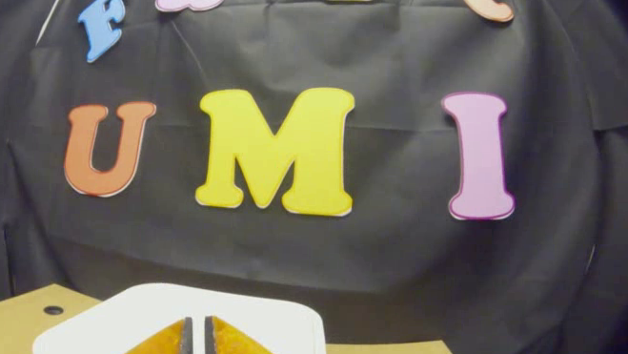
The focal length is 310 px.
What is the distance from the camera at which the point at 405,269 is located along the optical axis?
0.60m

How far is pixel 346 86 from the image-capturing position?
0.65 m

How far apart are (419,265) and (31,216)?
1.12m

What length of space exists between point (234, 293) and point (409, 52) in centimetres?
74.7

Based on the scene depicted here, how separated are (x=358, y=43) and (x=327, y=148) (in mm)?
302

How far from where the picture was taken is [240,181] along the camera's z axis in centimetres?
65.5

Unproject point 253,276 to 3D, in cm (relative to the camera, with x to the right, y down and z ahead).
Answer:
(-12.1, 24.7, 62.7)

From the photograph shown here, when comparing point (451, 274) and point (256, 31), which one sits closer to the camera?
point (451, 274)

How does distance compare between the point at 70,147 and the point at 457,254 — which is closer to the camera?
the point at 457,254

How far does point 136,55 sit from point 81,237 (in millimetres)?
637

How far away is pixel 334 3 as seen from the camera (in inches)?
26.56

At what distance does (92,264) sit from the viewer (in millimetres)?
647

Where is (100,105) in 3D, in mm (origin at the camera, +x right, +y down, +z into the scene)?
(-597, -250, 695)

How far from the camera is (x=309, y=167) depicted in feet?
2.11

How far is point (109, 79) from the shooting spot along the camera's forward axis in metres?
0.71

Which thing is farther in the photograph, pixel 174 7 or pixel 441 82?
pixel 174 7

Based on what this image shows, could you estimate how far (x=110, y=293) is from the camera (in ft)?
2.13

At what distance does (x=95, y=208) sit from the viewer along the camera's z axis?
65.7 cm

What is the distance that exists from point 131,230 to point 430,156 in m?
0.73

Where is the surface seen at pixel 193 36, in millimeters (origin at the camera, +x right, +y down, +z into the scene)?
(-294, -443, 703)

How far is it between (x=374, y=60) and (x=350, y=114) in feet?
0.55
